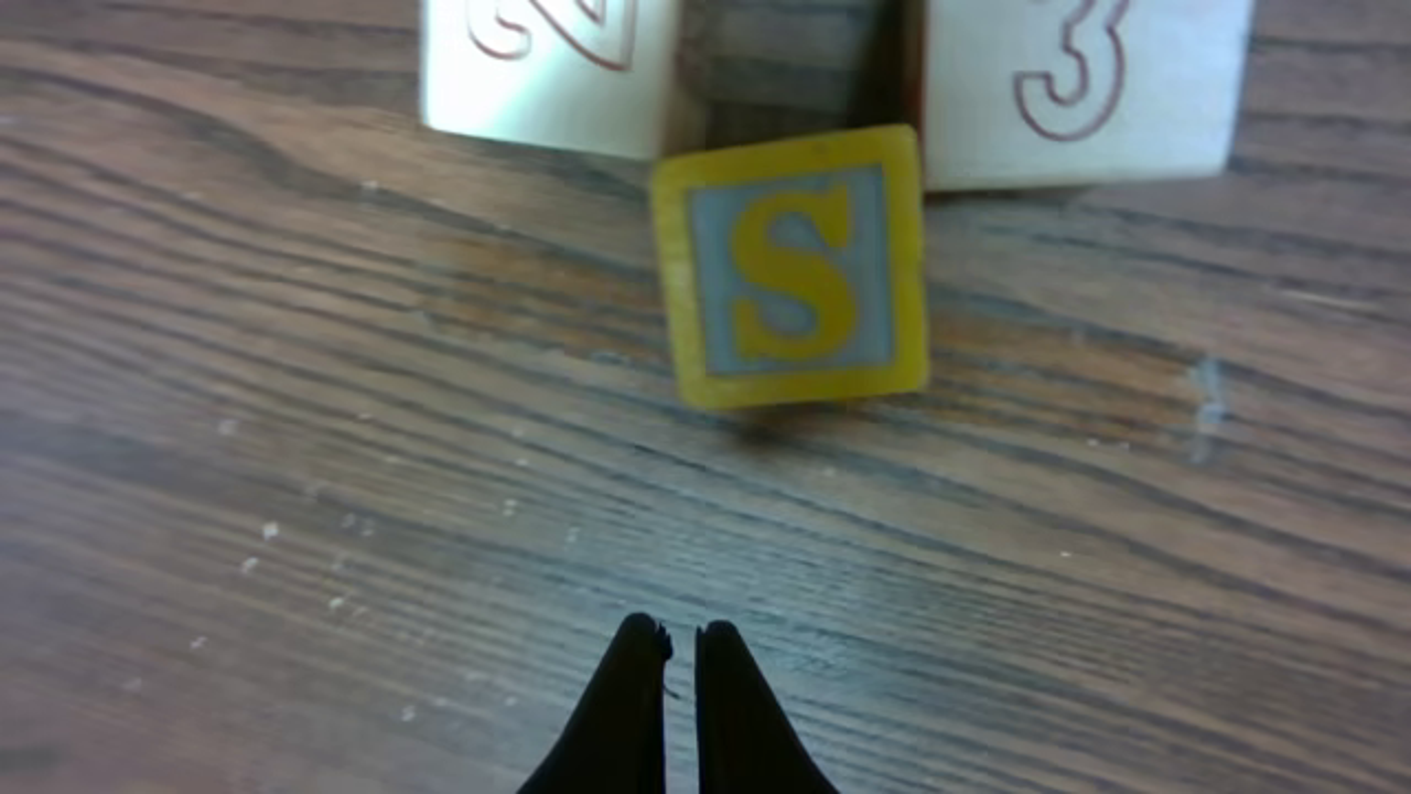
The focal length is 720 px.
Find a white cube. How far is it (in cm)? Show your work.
Location: (1081, 89)
Edges: (920, 94), (1240, 94)
Apparent size = 1240 - 920 = 320 px
Actual size ~ 3.1 cm
Depth = focal length * actual size / apparent size = 720 * 3.1 / 320 = 7.0 cm
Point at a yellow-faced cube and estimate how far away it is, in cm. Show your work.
Location: (785, 217)
Edges: (781, 145), (814, 401)
Apparent size = sqrt((814 - 781)**2 + (401 - 145)**2) = 258 px
Actual size ~ 3.0 cm
Depth = focal length * actual size / apparent size = 720 * 3.0 / 258 = 8.4 cm
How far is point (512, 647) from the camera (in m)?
0.14
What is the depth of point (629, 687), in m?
0.07
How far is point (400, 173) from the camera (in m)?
0.12
